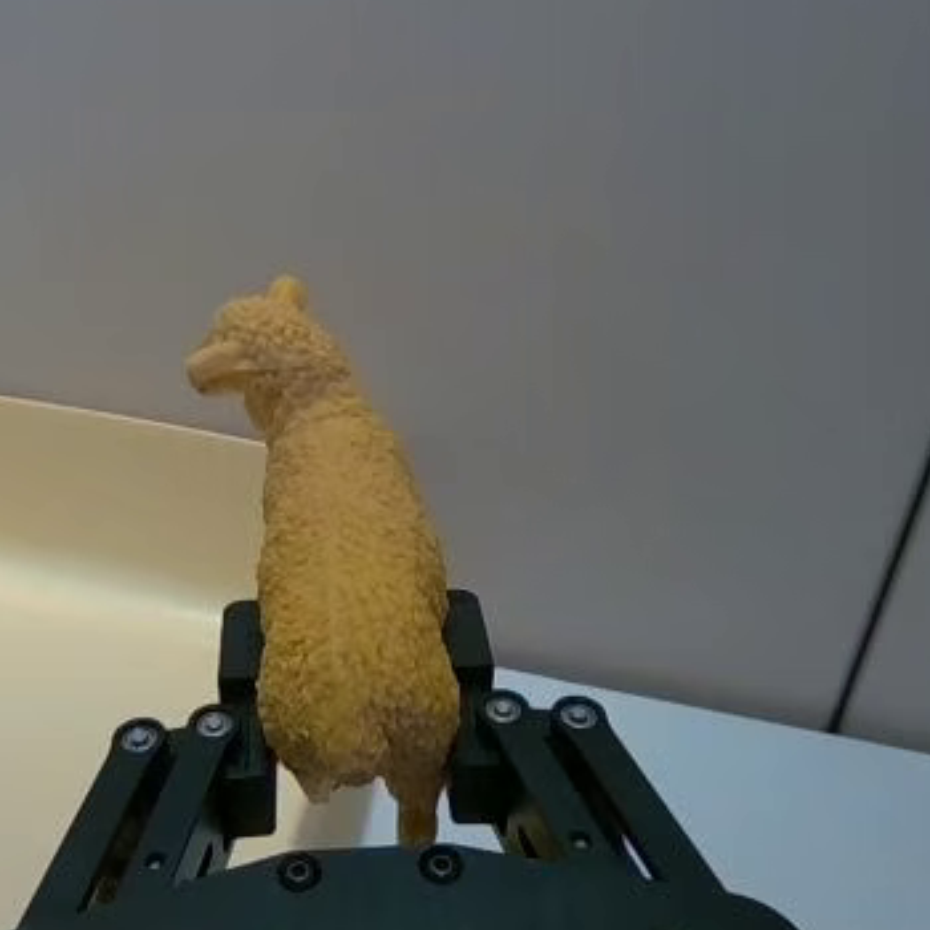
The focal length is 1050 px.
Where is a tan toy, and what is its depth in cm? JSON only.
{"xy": [357, 676], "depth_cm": 14.9}
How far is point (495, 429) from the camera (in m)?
0.39
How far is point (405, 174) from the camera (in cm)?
36.1
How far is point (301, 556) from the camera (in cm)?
16.1
